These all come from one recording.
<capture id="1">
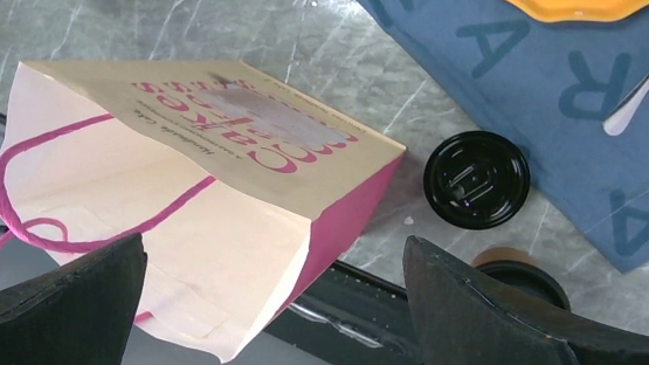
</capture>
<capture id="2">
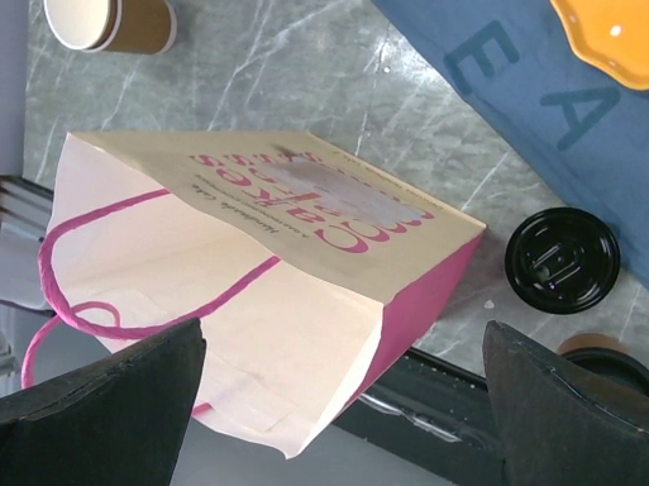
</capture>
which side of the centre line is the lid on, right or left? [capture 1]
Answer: Right
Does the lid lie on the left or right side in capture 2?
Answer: Right
